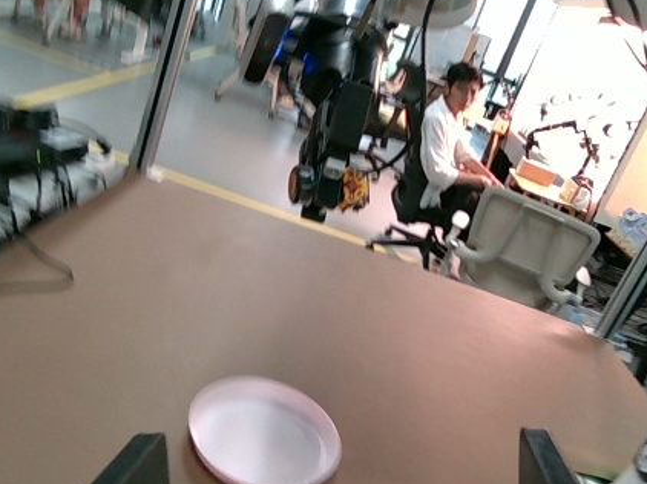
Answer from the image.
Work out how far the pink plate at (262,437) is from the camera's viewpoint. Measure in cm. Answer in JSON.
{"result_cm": 74.6}
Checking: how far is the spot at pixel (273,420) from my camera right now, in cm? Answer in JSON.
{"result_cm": 78.1}
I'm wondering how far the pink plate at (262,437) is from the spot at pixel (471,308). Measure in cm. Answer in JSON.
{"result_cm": 71.3}
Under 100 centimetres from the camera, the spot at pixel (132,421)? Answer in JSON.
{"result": true}
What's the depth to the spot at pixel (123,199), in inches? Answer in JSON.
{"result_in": 48.8}
